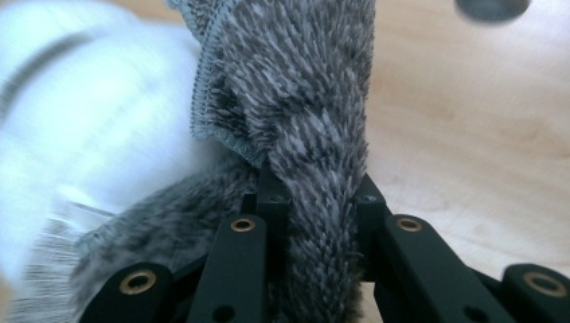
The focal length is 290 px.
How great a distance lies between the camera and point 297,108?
0.083m

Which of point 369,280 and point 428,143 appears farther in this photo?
point 428,143

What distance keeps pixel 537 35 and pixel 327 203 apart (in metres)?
0.233

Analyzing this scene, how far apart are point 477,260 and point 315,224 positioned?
145 millimetres

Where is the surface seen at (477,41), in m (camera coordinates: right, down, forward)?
(0.142, -0.088, 0.213)

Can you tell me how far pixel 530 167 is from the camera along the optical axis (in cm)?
17.8

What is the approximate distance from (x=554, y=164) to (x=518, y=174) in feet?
0.068

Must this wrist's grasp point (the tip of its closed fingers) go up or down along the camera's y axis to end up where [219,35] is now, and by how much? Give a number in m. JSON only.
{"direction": "up", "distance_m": 0.045}

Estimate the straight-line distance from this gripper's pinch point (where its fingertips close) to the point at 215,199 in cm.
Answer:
4.2

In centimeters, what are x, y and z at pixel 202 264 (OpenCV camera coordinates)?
(-1.9, 2.4, 6.8)

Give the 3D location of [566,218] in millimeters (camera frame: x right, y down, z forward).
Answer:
(161, 33, 165)

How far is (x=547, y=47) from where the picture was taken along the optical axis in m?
0.200

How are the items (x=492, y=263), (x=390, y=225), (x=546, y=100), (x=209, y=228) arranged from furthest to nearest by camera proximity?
(x=546, y=100)
(x=492, y=263)
(x=209, y=228)
(x=390, y=225)

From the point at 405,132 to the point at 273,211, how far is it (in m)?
0.155

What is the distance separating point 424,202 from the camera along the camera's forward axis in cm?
18.4

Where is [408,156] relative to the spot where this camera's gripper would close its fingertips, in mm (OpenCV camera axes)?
(74, -9, 84)

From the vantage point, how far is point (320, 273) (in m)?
0.074

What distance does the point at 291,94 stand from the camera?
0.083 m

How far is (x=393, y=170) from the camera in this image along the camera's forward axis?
0.195 m

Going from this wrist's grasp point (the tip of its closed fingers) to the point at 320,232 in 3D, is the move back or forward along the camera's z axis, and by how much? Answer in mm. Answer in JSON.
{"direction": "back", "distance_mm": 37}

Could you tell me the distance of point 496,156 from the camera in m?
0.184

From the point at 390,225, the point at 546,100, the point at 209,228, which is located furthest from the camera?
the point at 546,100

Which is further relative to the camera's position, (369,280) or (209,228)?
(209,228)

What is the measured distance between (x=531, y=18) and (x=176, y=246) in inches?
10.91

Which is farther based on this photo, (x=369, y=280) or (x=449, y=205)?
(x=449, y=205)

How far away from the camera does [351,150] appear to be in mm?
81
